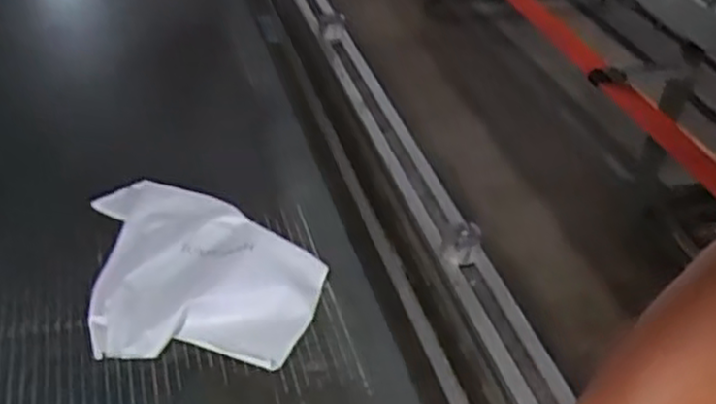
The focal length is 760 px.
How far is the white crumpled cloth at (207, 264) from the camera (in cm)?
75.9
